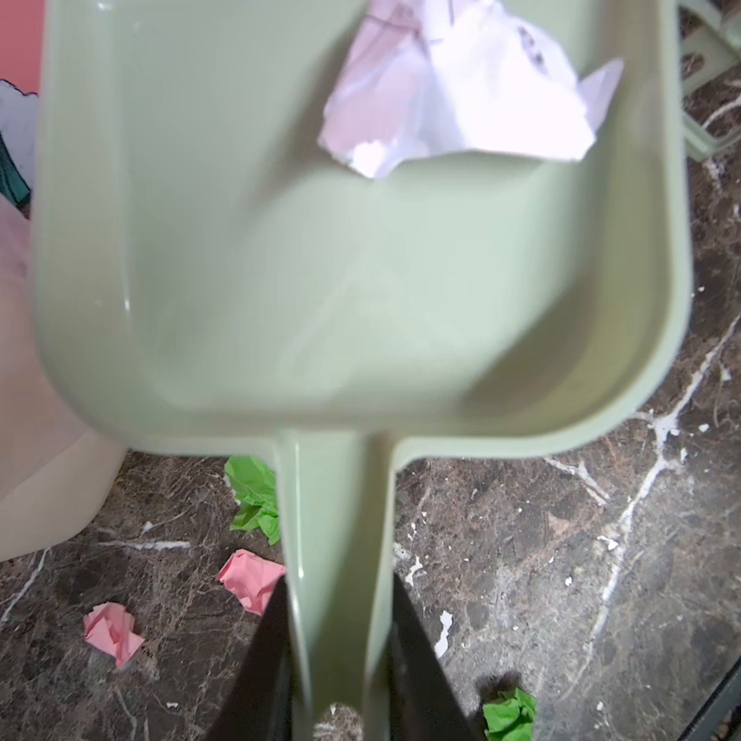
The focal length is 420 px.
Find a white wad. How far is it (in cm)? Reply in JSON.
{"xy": [457, 84], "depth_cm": 8.3}
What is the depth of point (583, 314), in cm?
8.3
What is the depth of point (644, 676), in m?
0.28
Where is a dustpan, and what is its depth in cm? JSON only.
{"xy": [335, 307], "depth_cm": 9.1}
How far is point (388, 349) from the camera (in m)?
0.09
